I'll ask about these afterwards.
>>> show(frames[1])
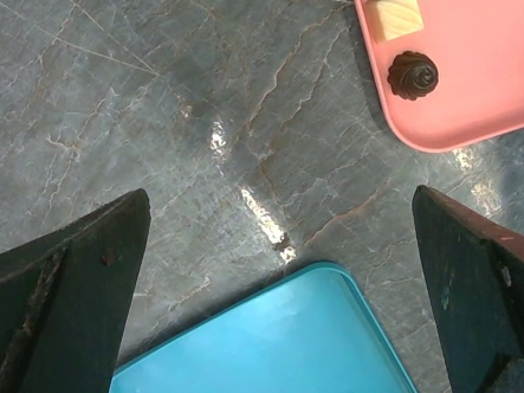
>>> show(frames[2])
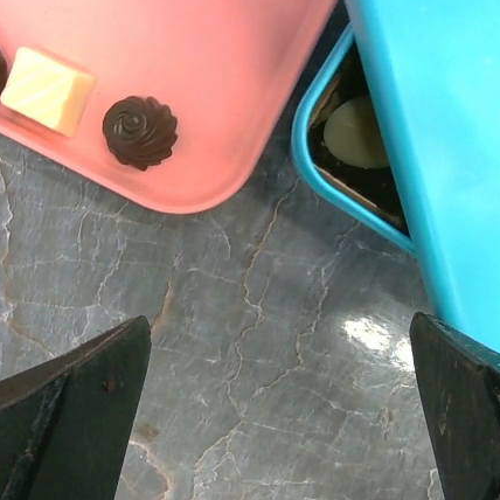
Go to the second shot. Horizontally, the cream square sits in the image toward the left.
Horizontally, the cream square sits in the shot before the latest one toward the right.
